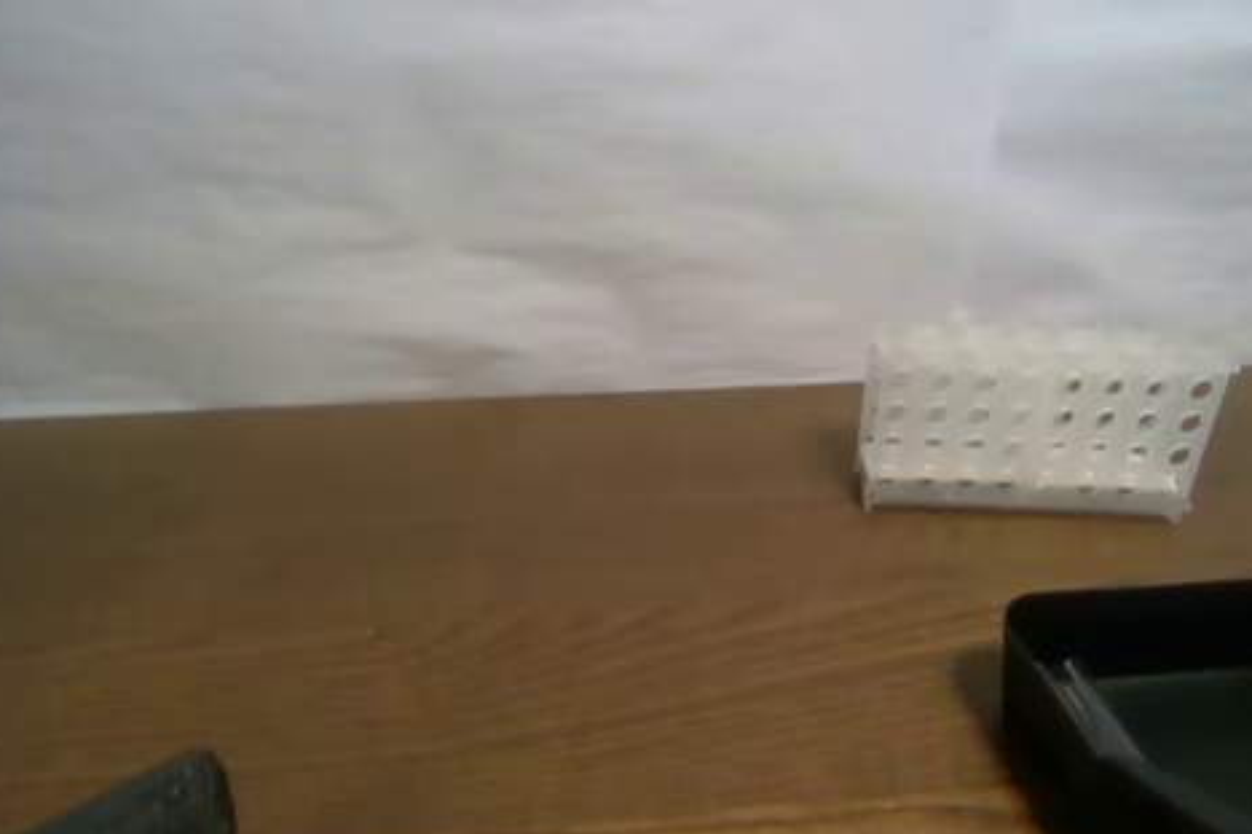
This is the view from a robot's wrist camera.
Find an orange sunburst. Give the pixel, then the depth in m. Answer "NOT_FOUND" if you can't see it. NOT_FOUND
